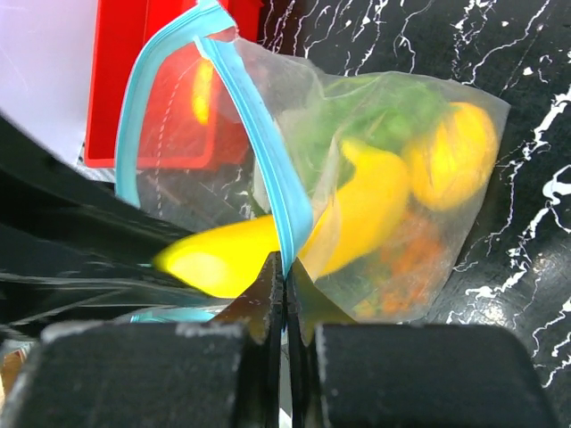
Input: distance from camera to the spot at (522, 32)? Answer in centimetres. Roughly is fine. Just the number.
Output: 29
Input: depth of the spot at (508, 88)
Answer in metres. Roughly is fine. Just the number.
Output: 0.30
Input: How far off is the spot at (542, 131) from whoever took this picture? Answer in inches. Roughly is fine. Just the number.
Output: 11
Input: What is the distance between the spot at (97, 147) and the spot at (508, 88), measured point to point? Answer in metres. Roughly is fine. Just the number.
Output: 0.55
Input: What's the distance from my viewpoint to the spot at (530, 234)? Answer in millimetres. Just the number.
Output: 283
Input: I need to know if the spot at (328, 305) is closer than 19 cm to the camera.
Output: yes
